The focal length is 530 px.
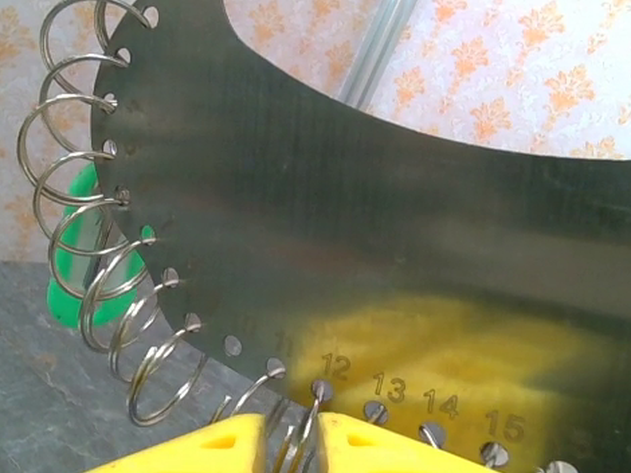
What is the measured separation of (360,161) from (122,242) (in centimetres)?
5.8

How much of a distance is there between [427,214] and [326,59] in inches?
29.00

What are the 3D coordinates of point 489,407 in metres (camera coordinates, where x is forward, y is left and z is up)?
(0.080, -0.026, -0.026)

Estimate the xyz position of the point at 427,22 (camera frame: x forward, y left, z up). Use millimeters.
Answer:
(765, -161, 309)

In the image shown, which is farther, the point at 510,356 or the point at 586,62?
the point at 586,62

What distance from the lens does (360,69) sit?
2.637 ft

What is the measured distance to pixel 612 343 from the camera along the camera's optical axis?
2.85 inches

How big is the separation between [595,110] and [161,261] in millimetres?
616

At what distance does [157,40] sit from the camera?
0.10 metres

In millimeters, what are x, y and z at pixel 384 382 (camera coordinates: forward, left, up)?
(86, -11, -24)

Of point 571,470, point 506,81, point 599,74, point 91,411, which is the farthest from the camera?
point 506,81

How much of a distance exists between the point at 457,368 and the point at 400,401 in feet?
0.04

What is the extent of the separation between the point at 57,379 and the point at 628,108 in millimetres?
623

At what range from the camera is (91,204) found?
10.6 cm

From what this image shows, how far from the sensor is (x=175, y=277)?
0.331ft

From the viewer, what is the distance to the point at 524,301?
7.7 cm

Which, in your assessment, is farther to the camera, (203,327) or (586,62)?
(586,62)

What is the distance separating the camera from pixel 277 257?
9.1 centimetres

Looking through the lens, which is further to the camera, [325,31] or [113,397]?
[325,31]

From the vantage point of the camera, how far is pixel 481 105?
0.69 metres

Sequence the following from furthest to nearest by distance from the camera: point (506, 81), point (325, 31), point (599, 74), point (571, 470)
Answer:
point (325, 31), point (506, 81), point (599, 74), point (571, 470)

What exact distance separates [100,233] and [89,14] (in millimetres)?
535

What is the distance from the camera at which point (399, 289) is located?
84 millimetres
